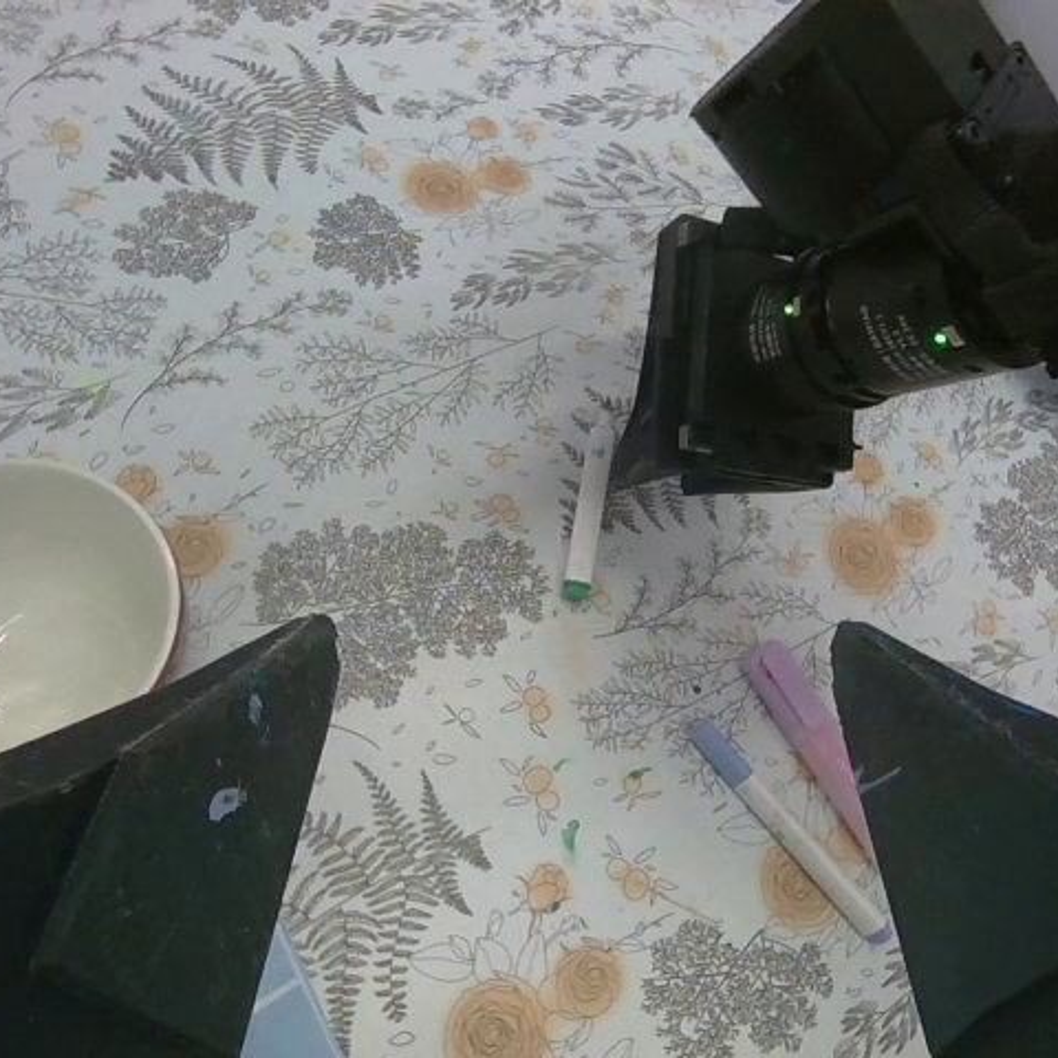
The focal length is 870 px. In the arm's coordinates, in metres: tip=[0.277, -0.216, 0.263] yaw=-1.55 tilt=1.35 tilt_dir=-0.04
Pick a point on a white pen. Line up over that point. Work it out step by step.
White pen: at (732, 770)
Where the gripper would land: (430, 832)
Offset right in the picture: about 0.132 m
Offset up in the picture: about 0.031 m
Picture right, in the arm's axes = (cos(yaw), sin(yaw)) = (cos(-1.55), sin(-1.55)) = (0.021, -1.000)
Picture up, in the arm's axes = (-sin(yaw), cos(yaw)) = (1.000, 0.021)
Move = offset right * picture right + offset up * picture up = 0.132 * (0.021, -1.000) + 0.031 * (1.000, 0.021) = (0.034, -0.131) m
Target = tip + move = (0.277, -0.216) + (0.034, -0.131) = (0.311, -0.347) m
Distance to move = sqrt(0.034^2 + (-0.131)^2) = 0.135 m
Lined up already (within 0.02 m)? 0.135 >= 0.02, so no
